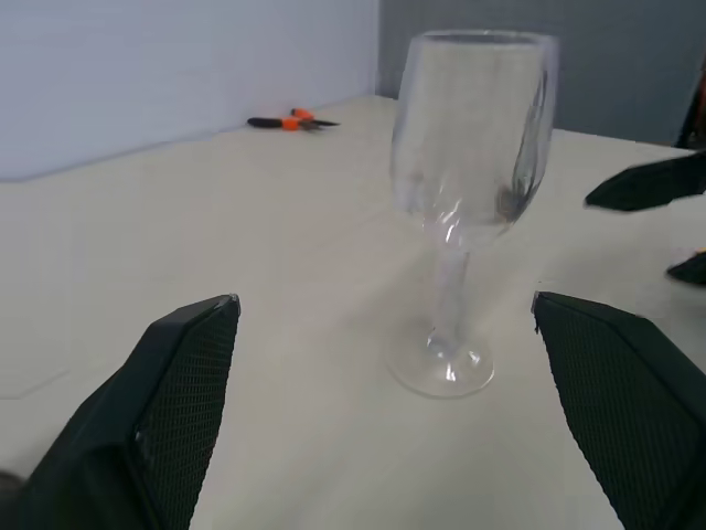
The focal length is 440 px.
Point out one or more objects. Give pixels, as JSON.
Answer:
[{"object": "glass", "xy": [469, 198]}]

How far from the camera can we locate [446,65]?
0.161 meters

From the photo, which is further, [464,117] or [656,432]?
[464,117]

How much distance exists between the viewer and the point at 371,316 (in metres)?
0.298

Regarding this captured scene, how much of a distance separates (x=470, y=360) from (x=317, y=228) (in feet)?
0.657

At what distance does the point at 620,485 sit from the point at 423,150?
14.0cm

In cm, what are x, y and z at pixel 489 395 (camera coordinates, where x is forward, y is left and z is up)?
(24.1, -7.8, -7.2)

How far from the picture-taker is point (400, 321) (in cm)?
29.3

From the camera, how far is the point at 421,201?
0.627ft

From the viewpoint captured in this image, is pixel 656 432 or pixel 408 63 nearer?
pixel 656 432

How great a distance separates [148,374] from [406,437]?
182mm

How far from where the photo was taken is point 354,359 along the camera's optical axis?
266mm

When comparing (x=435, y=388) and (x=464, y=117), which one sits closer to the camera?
(x=464, y=117)

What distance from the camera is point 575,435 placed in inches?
3.31

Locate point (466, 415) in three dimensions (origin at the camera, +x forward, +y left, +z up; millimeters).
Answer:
(230, -62, -80)

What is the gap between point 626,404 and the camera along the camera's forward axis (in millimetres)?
70

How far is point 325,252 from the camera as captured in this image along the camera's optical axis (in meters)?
0.370
